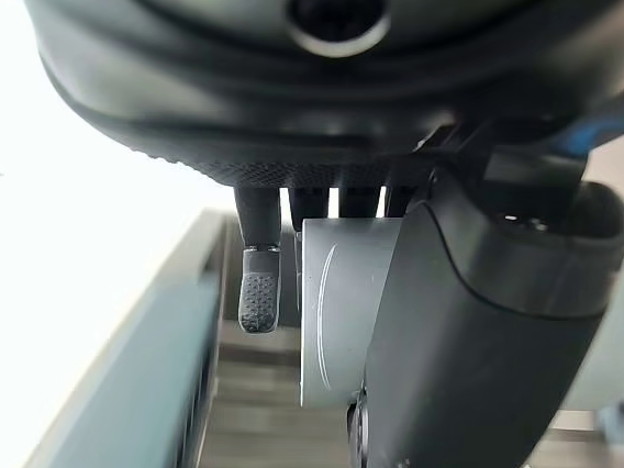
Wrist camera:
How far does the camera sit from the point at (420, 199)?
around 6.4 cm
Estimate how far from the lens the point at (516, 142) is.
around 5.3 cm
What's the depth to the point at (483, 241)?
around 5.2 cm
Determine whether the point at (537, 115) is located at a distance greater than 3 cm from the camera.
yes
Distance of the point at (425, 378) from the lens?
around 6.1 cm
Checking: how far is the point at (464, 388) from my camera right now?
around 5.9 cm
